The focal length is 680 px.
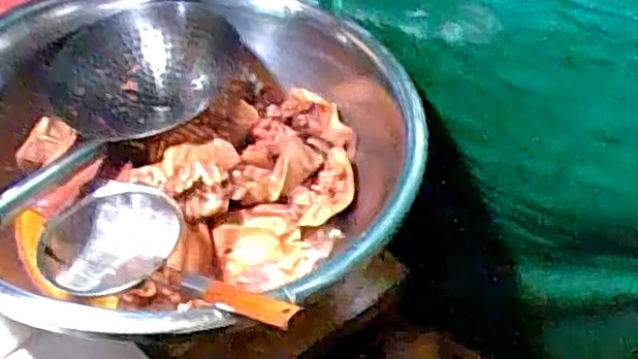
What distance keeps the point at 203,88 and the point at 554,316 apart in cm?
71.8

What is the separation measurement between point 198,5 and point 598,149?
2.284ft

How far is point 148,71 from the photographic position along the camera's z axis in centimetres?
117.8

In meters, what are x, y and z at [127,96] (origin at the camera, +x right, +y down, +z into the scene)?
(-0.324, -0.141, 1.143)

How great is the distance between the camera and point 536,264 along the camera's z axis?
111.3 centimetres

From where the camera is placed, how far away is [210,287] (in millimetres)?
711

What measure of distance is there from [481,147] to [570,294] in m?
0.297

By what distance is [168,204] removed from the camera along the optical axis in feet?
2.989

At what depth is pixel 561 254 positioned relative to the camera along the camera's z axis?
1.070 meters

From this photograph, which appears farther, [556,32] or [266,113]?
[266,113]

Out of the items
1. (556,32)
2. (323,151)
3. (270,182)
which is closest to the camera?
(556,32)

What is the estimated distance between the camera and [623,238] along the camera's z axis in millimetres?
982

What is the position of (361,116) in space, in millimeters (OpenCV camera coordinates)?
(74, -110, 1174)

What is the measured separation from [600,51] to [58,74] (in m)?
0.832

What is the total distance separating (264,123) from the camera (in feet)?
3.536

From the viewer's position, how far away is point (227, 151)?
39.59 inches

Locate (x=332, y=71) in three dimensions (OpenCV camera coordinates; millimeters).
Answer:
(24, -184, 1155)

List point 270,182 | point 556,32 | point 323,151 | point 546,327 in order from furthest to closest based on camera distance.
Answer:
point 546,327
point 323,151
point 270,182
point 556,32

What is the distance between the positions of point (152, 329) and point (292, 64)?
607 millimetres

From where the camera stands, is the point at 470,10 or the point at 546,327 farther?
the point at 546,327

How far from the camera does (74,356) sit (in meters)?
0.916

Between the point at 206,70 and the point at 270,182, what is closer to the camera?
the point at 270,182

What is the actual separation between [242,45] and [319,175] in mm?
320
